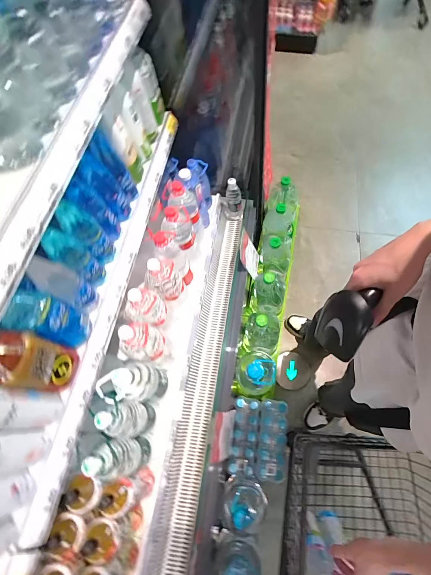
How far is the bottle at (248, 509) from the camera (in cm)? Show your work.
Edge pixels: (244, 478), (244, 533)
Physical span ~ 19.4 cm
Apparent span = 533 - 478 = 55 px
Focal length ~ 290 px
Depth = focal length * physical span / apparent span = 290 * 19.4 / 55 = 102.3 cm
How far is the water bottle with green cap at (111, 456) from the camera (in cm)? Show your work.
Edge pixels: (80, 466), (151, 453)
Physical span ~ 18.1 cm
Apparent span = sqrt((151 - 80)**2 + (466 - 453)**2) = 72 px
Depth = focal length * physical span / apparent span = 290 * 18.1 / 72 = 72.9 cm
